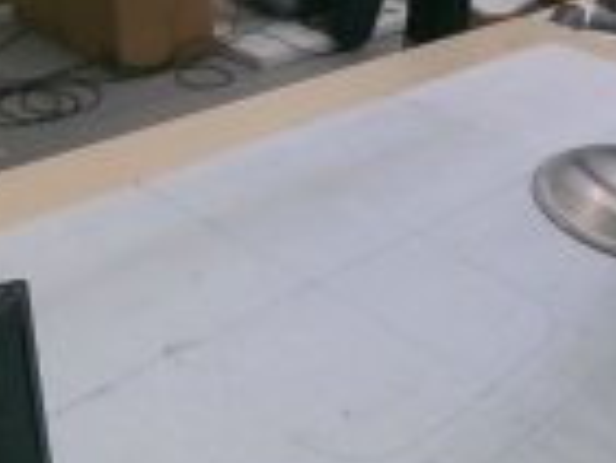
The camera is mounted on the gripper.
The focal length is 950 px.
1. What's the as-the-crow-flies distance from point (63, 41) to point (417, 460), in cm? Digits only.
227.2
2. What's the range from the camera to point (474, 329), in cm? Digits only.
40.7
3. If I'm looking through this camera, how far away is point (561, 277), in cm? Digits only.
44.9
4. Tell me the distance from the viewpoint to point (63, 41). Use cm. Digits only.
244.5
